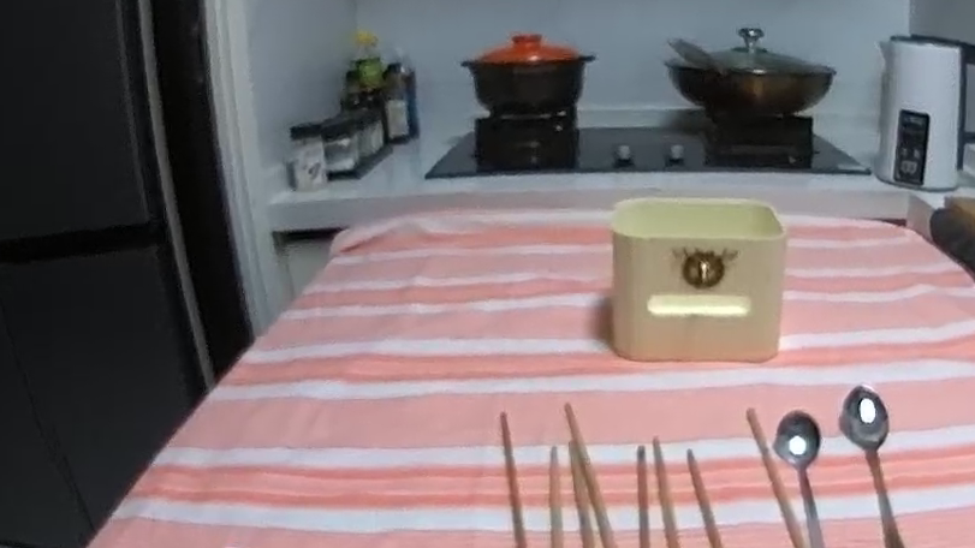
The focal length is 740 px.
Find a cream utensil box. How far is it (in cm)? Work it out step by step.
Pixel: (694, 266)
Edges: (614, 278), (783, 280)
Span in pixels = √((783 - 614)² + (280 - 278)²) = 169 px
Physical span ≈ 15.8 cm
Depth = focal length · physical span / span in pixels = 740 · 15.8 / 169 = 69.2 cm
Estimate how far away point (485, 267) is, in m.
0.948
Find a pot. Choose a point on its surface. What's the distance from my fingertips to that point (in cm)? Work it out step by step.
Where the fingertips would meet: pixel (582, 541), depth ≈ 13.1 cm
Pot: pixel (527, 76), depth ≈ 126.3 cm
Forward = object depth - fingertip depth = 126.3 - 13.1 = 113.2 cm
Right of the fingertips ≈ -10.0 cm
Down from the fingertips ≈ -52.0 cm
Straight-line distance = √(forward² + right² + down²) = √(113.2² + (-10.0)² + (-52.0)²) = 125.0 cm
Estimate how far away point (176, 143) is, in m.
1.002
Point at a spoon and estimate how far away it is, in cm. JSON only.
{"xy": [867, 423], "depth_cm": 56.8}
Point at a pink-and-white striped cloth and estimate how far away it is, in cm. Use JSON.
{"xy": [346, 456], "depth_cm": 57.3}
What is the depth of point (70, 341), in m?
1.166
